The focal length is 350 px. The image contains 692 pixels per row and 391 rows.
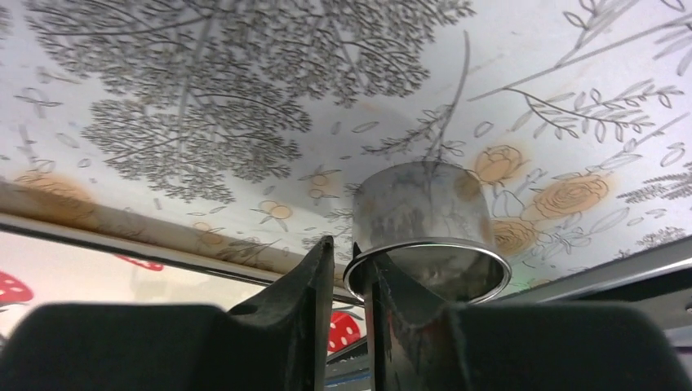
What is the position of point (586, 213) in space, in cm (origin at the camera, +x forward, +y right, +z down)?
(15.2, 10.3, 0.6)

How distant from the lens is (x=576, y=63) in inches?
3.81

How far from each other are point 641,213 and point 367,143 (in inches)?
4.89

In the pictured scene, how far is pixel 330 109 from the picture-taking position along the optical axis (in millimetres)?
113

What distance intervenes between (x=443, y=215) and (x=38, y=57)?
0.133 meters

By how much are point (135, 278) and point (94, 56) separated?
0.536ft

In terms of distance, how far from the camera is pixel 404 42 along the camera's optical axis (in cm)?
9.4

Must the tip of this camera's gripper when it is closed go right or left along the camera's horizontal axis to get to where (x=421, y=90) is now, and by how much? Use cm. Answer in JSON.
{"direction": "right", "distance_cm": 2.2}

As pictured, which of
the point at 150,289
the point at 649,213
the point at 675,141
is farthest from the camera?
the point at 150,289

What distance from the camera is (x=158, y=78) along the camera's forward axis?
10.6 cm

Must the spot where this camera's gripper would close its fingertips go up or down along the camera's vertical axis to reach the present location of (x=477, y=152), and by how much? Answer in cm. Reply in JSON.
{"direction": "up", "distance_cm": 3.5}

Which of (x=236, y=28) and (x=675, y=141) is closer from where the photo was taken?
(x=236, y=28)

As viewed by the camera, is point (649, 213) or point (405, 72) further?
point (649, 213)

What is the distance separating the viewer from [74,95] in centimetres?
11.2

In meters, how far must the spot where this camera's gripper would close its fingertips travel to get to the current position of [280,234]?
0.042

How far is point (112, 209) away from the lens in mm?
164

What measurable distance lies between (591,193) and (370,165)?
0.090m

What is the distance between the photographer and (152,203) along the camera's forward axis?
0.158 meters

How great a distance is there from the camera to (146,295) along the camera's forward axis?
244 mm

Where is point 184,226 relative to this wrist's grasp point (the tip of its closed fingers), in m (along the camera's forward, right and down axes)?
(0.023, -0.080, -0.005)

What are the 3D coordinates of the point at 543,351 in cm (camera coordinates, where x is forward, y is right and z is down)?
(3.1, 1.7, 1.4)

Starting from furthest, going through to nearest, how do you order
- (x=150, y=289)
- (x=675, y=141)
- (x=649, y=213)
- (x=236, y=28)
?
(x=150, y=289) > (x=649, y=213) > (x=675, y=141) > (x=236, y=28)

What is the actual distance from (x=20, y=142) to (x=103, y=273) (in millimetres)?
115

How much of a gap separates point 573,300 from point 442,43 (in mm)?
191

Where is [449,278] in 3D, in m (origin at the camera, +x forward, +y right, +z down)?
(0.147, 0.042, 0.033)

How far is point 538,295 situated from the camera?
0.215m

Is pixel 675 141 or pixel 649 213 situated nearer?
pixel 675 141
